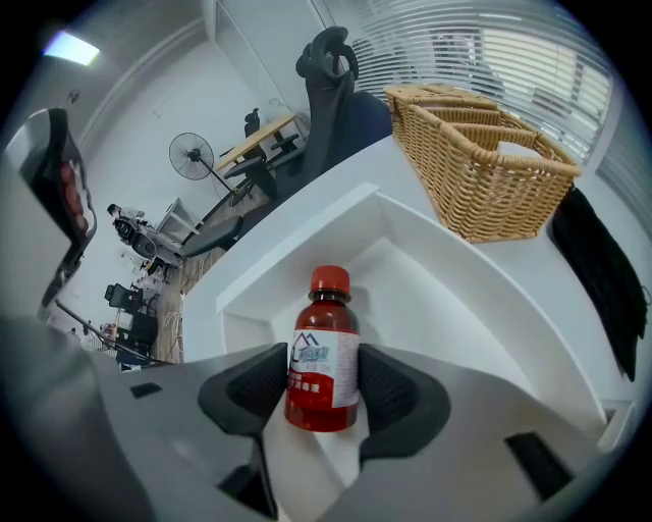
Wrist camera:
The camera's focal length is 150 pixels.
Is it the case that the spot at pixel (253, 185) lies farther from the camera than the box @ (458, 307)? yes
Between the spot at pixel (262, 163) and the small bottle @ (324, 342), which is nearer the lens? the small bottle @ (324, 342)
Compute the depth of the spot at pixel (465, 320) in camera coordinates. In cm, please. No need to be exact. 9 cm
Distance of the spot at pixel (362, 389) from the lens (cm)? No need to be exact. 9 cm
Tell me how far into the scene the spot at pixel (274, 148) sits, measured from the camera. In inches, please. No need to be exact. 39 in
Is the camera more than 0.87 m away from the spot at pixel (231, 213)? yes
